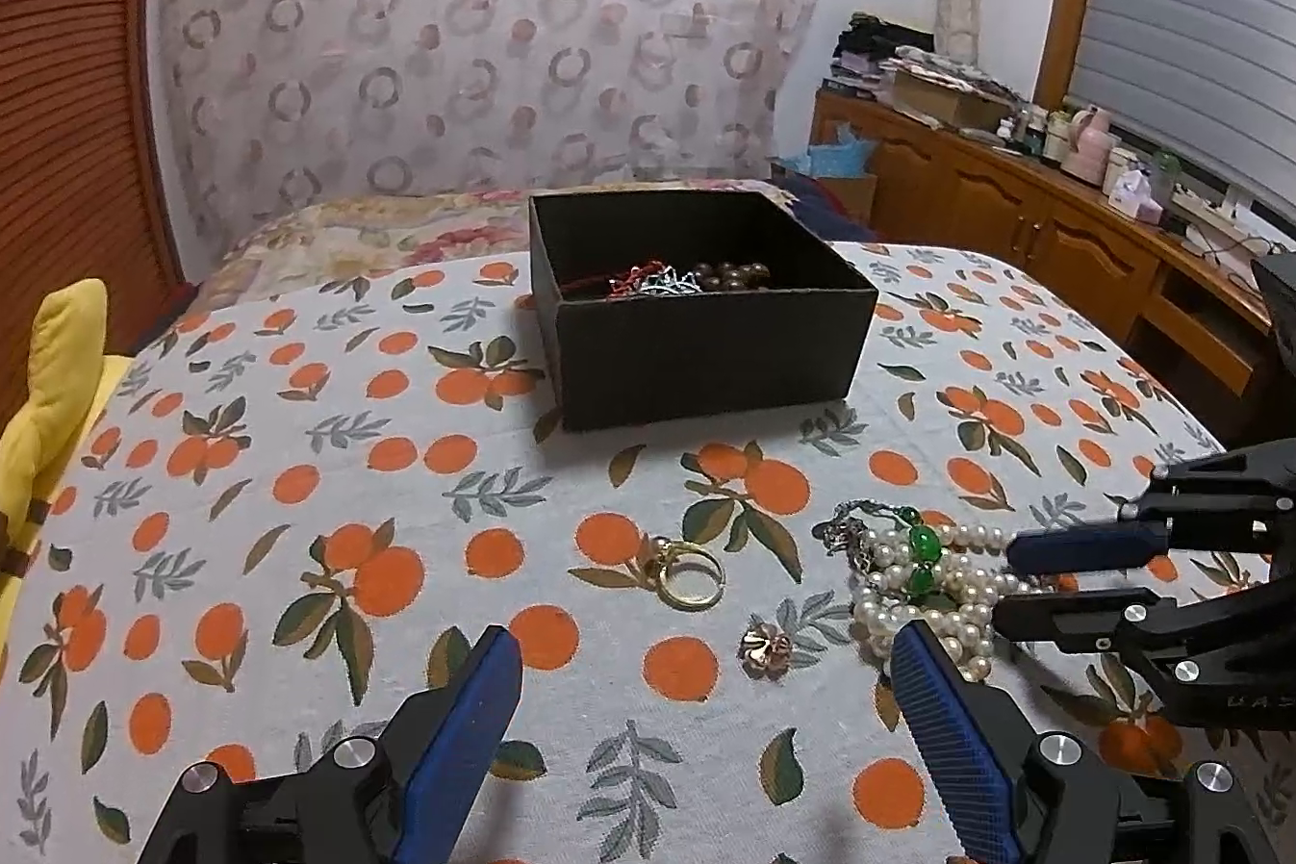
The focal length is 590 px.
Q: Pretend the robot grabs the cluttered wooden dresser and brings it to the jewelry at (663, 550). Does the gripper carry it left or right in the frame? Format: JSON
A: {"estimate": "left"}
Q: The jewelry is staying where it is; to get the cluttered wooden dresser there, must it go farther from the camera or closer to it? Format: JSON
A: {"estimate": "closer"}
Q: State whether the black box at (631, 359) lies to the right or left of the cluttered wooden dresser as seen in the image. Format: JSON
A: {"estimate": "left"}
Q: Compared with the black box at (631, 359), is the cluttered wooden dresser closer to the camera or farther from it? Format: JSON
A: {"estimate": "farther"}
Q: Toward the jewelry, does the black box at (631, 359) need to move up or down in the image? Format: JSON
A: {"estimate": "down"}
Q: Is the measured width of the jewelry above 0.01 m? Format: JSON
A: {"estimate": true}
